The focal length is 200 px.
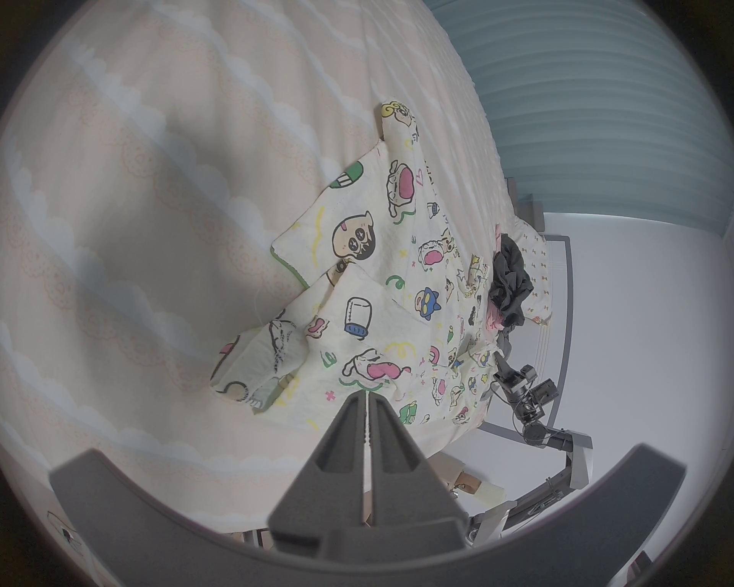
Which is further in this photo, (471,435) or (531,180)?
(531,180)

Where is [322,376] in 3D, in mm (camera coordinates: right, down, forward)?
(-30, 56, 127)

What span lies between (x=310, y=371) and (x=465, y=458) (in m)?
1.520

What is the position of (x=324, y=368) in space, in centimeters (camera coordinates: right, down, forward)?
(-2.9, 5.1, 12.9)

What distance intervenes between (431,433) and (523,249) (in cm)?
125.9

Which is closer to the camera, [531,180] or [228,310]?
[228,310]

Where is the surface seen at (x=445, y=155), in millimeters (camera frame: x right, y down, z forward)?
(142, -249, 299)

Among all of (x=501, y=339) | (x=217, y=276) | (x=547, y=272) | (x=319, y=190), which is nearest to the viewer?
(x=217, y=276)

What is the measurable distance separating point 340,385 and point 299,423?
0.135 ft

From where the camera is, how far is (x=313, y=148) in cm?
12.9

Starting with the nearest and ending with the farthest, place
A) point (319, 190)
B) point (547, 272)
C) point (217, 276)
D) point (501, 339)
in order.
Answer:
point (217, 276) < point (319, 190) < point (501, 339) < point (547, 272)

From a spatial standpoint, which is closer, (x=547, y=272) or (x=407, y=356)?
(x=407, y=356)

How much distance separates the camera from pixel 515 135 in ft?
2.954

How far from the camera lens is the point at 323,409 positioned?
12.8cm

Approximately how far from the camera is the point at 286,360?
4.11 inches

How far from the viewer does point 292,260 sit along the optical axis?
0.418 feet

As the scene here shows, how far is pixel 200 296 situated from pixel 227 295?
1.6 cm

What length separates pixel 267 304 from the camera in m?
0.121

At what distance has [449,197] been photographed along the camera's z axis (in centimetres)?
31.6

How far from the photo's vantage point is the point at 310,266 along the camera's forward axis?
136 millimetres

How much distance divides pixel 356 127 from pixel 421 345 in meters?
0.210

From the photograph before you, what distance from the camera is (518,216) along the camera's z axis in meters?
1.296

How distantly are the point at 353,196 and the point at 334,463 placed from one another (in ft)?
0.546
